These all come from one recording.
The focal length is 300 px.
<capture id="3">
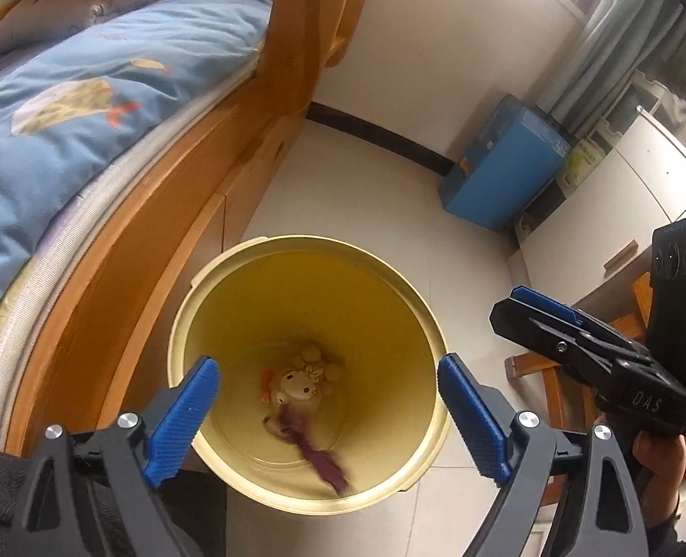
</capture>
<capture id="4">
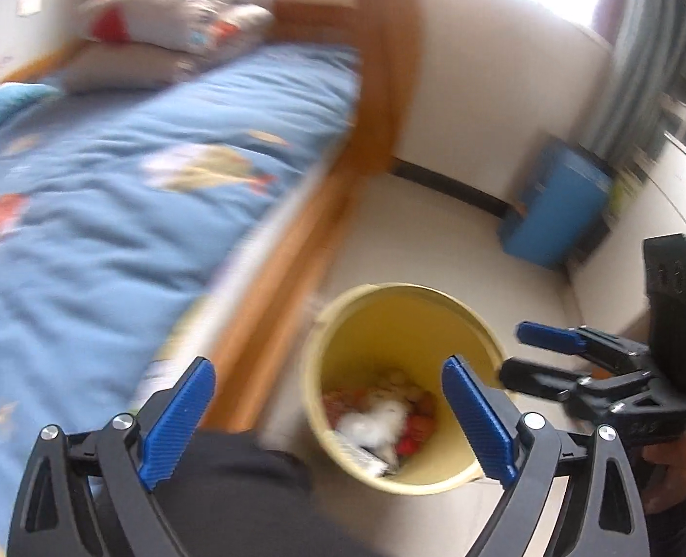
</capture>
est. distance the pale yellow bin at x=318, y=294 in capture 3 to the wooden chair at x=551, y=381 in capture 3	0.68 m
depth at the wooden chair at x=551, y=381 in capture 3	0.62 m
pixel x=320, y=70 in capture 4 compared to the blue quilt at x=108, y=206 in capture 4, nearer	the blue quilt at x=108, y=206 in capture 4
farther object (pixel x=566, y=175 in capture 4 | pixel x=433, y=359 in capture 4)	pixel x=566, y=175 in capture 4
